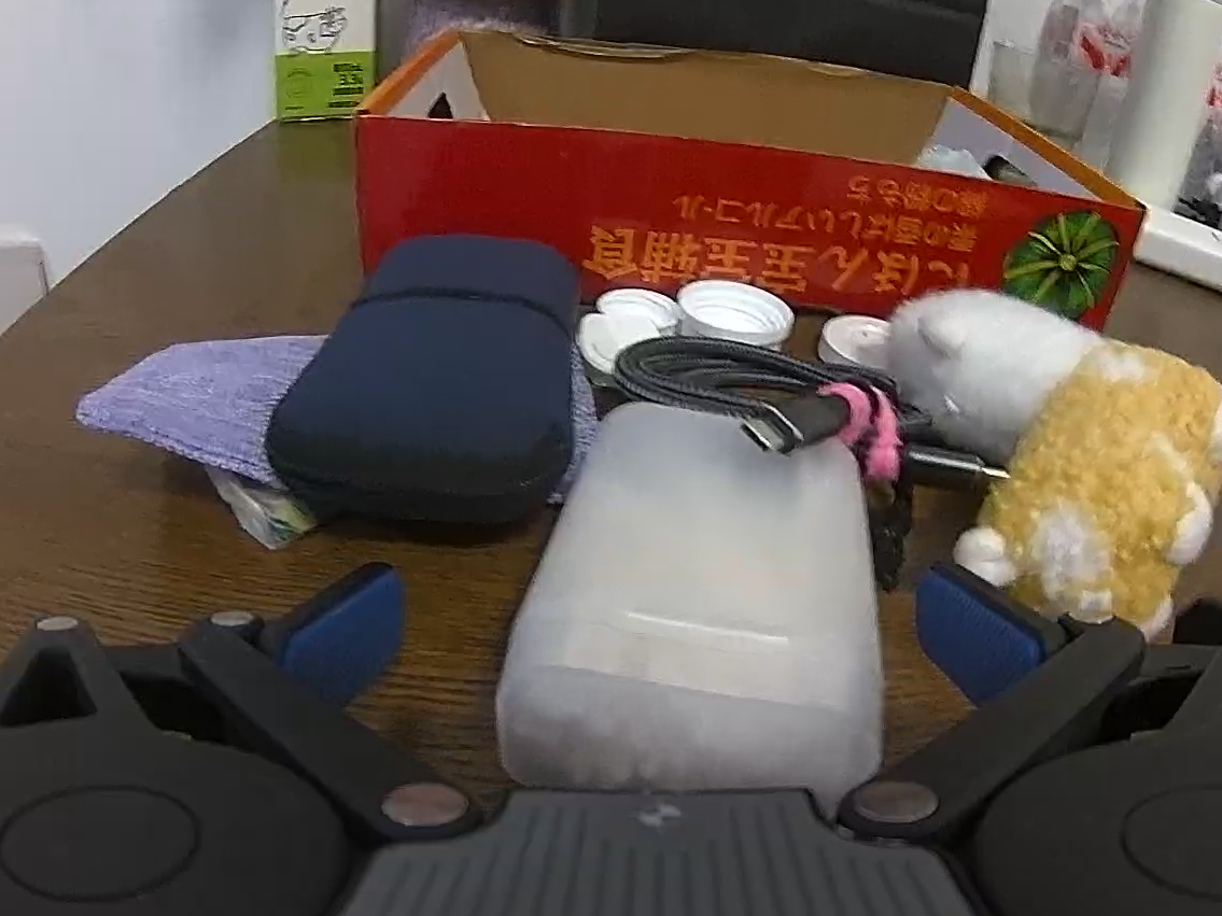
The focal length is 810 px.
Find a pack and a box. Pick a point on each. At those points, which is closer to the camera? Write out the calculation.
Pack: at (704, 600), depth ≈ 13.0 cm
Box: at (736, 212), depth ≈ 28.8 cm
Compare the depths: 13.0 < 28.8
Closer: pack
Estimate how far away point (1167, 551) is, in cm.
15.3
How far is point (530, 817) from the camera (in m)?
0.058
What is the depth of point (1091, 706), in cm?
7.3
